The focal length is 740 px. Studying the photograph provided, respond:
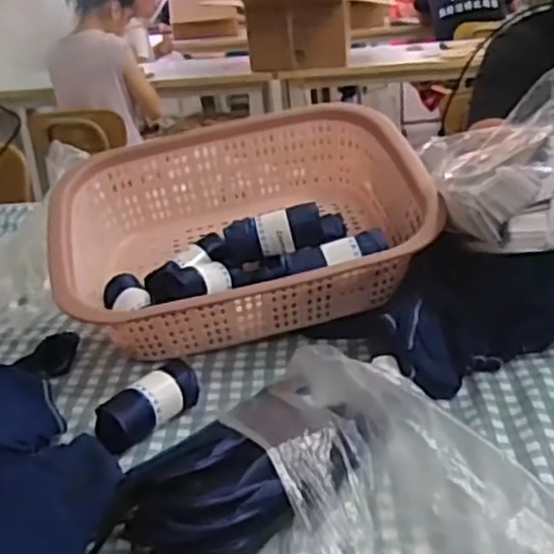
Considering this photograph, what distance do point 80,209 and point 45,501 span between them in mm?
394

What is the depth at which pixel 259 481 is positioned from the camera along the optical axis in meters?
0.49

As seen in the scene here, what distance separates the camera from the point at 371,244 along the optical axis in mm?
701

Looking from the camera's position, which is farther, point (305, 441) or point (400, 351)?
point (400, 351)

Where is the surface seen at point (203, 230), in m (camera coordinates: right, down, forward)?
(-0.088, -0.055, 0.875)

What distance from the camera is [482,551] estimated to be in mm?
469

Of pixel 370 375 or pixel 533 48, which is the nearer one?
pixel 370 375

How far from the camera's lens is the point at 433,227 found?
0.70 m

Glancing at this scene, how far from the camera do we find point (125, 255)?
83.4 cm

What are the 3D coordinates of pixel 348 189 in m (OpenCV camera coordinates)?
(0.086, -0.105, 0.883)

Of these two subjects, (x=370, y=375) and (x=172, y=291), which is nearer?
(x=370, y=375)

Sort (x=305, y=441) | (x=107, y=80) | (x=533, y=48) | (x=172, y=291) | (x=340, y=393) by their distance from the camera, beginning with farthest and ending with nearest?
(x=107, y=80) → (x=533, y=48) → (x=172, y=291) → (x=340, y=393) → (x=305, y=441)

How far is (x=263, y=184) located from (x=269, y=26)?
192.2cm

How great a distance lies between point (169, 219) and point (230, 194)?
0.08 m

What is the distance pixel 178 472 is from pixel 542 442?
28.4 centimetres

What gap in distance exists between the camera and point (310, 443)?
514mm

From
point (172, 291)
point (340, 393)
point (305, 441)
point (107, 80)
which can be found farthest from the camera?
point (107, 80)

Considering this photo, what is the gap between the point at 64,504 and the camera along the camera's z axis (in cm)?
49.3

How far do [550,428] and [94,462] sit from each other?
35.7 cm

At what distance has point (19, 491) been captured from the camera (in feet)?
1.66

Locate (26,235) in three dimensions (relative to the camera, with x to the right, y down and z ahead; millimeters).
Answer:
(-337, -56, 994)

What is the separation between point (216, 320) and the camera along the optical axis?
0.69 m

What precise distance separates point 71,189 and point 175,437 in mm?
307
